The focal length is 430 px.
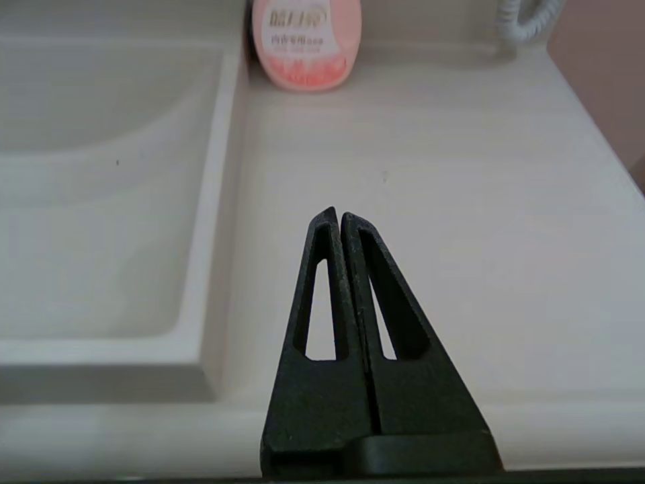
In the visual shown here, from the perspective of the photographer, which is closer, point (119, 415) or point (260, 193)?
point (119, 415)

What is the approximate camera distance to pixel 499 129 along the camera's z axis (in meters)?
0.433

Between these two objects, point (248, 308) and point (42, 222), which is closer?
point (248, 308)

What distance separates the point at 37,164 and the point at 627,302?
557 mm

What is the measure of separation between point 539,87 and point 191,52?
14.72 inches

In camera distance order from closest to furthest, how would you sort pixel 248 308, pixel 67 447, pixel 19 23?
1. pixel 67 447
2. pixel 248 308
3. pixel 19 23

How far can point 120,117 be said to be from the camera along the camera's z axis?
1.435ft

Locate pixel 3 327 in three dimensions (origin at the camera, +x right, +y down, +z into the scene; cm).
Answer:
(-24.8, 6.6, 32.2)

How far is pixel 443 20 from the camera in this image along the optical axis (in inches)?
19.71

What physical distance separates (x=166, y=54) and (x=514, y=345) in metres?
0.393

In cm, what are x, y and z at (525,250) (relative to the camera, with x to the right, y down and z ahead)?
(15.9, 0.7, 34.2)

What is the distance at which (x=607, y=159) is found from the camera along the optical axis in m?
0.413

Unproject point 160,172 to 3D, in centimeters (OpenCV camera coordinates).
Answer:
(-15.5, -6.6, 40.7)

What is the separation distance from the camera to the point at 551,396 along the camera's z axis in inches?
10.56

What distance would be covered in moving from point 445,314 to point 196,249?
175 mm

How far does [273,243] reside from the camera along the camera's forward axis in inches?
13.27

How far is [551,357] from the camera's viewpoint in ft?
0.937

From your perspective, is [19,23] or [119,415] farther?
[19,23]

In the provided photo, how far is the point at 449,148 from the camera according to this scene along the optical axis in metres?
0.414

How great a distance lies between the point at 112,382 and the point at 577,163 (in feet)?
1.390

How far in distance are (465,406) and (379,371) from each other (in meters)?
0.016

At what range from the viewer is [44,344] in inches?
8.59

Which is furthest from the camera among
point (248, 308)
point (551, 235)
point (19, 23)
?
point (19, 23)
